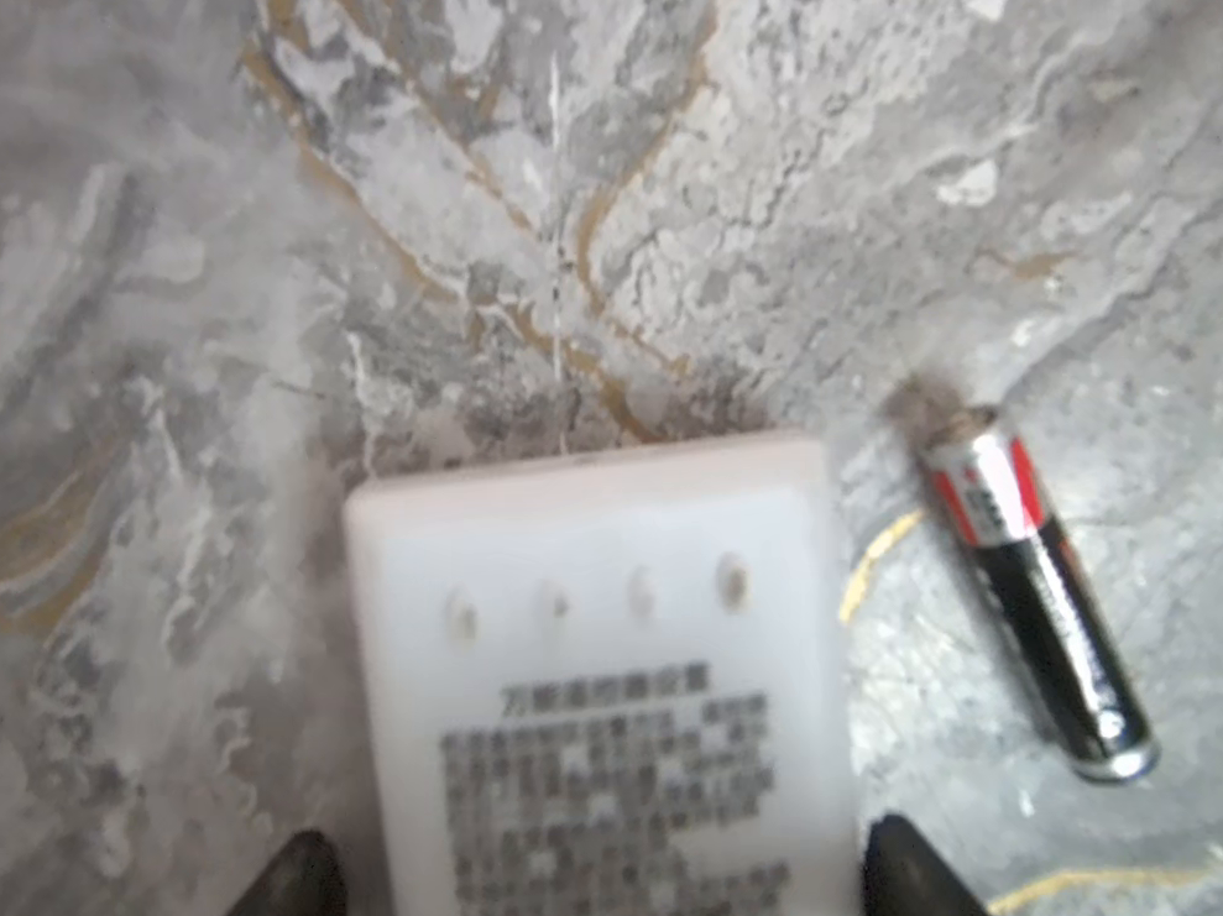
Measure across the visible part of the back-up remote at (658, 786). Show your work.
True span ≈ 4.7 cm
Edges: (381, 816), (849, 766)
Apparent span = √((849 − 381)² + (816 − 766)²) = 471 px
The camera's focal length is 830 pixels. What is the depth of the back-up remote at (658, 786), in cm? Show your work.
Depth = focal length × true span ÷ apparent span = 830 × 4.7 ÷ 471 = 8.3 cm
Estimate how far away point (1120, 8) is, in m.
0.097
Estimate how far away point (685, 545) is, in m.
0.081
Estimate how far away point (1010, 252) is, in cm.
9.8
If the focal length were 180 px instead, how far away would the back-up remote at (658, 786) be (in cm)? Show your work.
Depth = focal length × true span ÷ apparent span = 180 × 4.7 ÷ 471 = 1.8 cm
